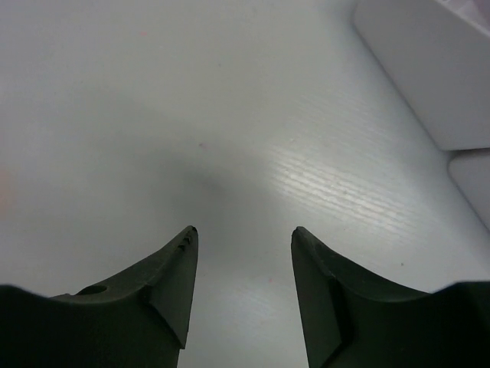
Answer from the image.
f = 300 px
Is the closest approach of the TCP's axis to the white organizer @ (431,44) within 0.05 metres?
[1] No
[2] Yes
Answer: 1
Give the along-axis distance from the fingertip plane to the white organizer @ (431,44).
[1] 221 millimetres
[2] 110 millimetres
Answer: 2
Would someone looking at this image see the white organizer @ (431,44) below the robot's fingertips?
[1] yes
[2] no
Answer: 2
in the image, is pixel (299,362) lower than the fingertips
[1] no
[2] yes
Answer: 2
